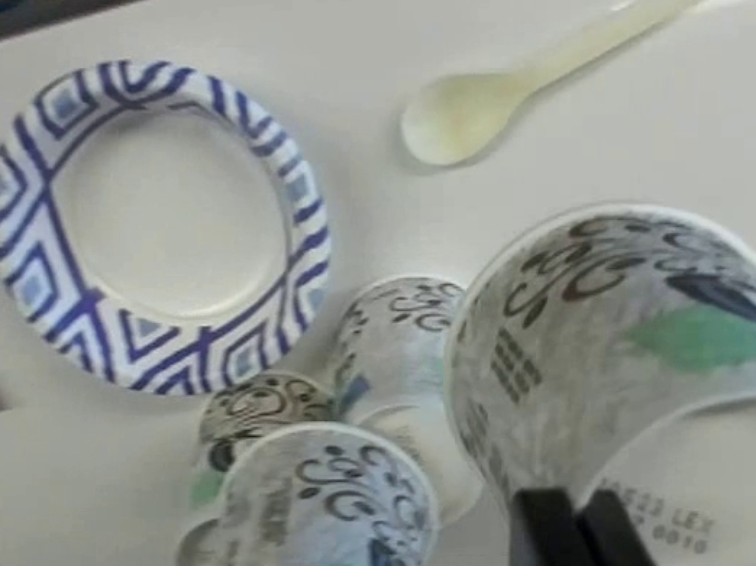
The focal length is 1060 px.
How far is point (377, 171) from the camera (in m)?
0.483
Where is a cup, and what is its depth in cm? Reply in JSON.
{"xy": [646, 385], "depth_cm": 17.2}
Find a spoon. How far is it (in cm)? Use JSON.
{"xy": [461, 110], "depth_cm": 46.1}
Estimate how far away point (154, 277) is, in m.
0.513
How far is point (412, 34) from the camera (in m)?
0.454
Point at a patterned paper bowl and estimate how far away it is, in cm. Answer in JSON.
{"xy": [158, 352], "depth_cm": 51.1}
